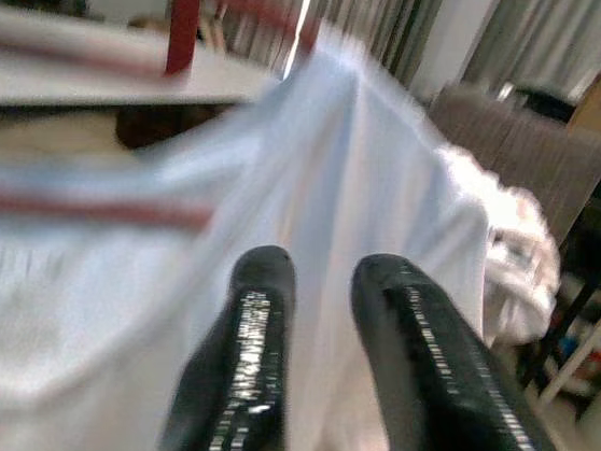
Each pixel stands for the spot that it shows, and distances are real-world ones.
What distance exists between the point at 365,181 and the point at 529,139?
792 mm

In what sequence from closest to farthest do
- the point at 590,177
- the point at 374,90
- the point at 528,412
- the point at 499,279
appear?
the point at 528,412
the point at 374,90
the point at 499,279
the point at 590,177

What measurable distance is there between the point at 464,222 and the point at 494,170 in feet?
2.41

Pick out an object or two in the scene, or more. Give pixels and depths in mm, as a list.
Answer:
- white cloth [357,189]: 180 mm

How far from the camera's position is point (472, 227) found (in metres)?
0.20

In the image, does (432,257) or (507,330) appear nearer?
(432,257)

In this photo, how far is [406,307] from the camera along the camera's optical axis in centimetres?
7.3

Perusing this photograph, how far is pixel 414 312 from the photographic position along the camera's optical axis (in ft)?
0.23

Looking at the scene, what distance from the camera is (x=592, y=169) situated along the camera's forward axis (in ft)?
2.60

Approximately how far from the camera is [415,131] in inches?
7.07

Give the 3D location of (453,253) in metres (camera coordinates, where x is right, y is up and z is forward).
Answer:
(0.071, -0.013, 0.200)

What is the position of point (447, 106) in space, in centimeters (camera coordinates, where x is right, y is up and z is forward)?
(31.0, 25.3, 91.8)

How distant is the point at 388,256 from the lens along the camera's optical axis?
99 mm

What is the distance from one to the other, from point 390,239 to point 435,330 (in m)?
0.12

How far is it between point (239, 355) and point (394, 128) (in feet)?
0.45

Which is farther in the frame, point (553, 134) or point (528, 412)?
point (553, 134)

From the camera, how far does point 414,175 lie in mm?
188

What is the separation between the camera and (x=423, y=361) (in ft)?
0.21
